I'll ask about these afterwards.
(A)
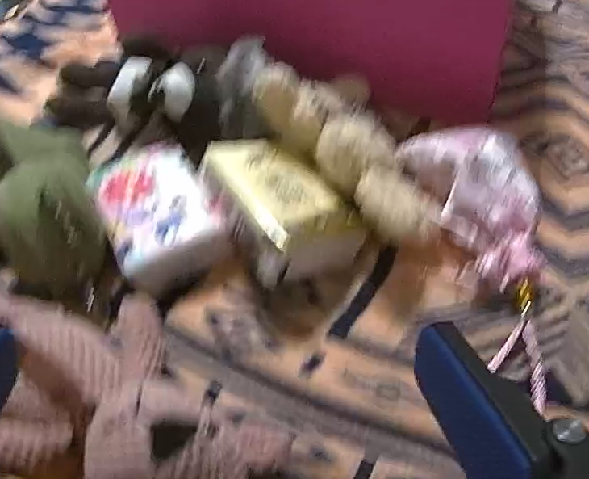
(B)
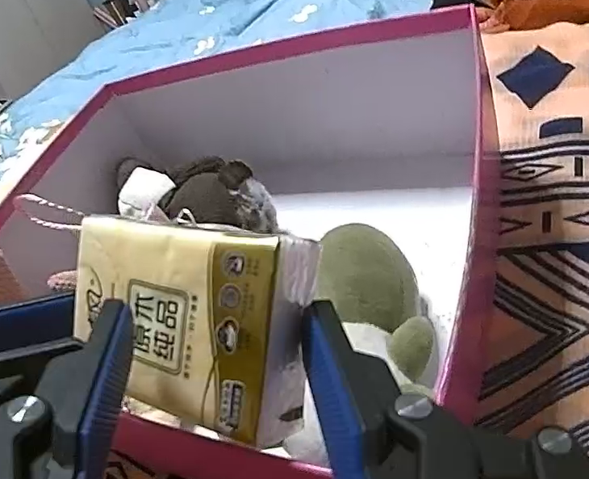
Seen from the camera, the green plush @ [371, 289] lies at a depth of 216 millimeters.
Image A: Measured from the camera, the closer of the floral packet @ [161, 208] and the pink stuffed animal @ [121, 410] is the pink stuffed animal.
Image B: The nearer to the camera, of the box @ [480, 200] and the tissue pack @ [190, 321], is the tissue pack.
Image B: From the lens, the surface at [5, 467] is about 60 millimeters away.
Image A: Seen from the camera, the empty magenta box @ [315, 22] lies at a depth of 277 millimeters.
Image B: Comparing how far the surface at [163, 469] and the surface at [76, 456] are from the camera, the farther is the surface at [163, 469].
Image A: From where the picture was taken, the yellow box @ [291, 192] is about 230 millimeters away.
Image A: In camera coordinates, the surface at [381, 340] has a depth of 216 millimeters.
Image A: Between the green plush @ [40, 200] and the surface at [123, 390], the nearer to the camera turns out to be the surface at [123, 390].
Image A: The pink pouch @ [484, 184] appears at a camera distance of 224 millimeters.
